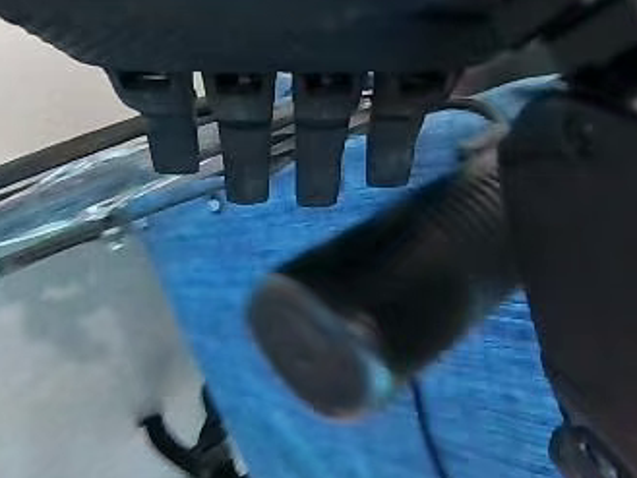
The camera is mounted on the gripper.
<question>Depth estimate for pixel (461, 219), please. Round it.</question>
<answer>Approximately 12 cm.</answer>
<question>Please report the distance between the lens and pixel (181, 432). Round it.</question>
<answer>Approximately 79 cm.</answer>
<question>Could you work out the distance between pixel (413, 279) and pixel (461, 219)? Round it.</question>
<answer>Approximately 2 cm.</answer>
<question>Which sits closer to the camera, pixel (452, 196) or pixel (43, 295), in this frame?</question>
<answer>Pixel (452, 196).</answer>
